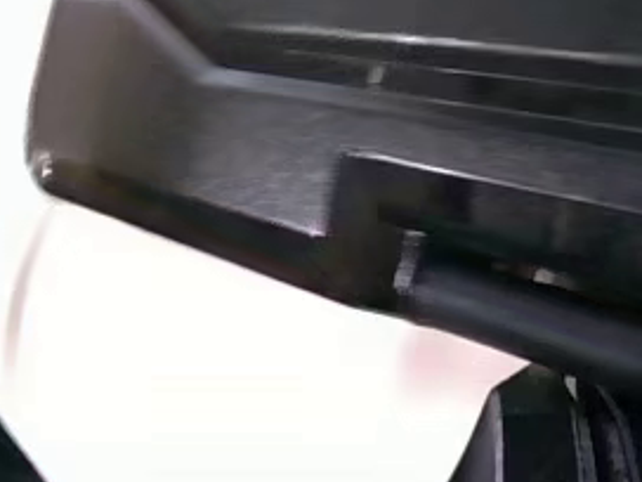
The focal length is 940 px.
Let me know the depth of the surface at (397, 27). Use centimetres. Number only. 8
Tell me the distance from the viewpoint to the surface at (570, 362). Use centimetres. Number only. 7
Report the depth value at the surface at (567, 64). Use centimetres. Number only. 7
Give the depth of the surface at (449, 60) relative to the camera. Use centimetres. Number only. 8
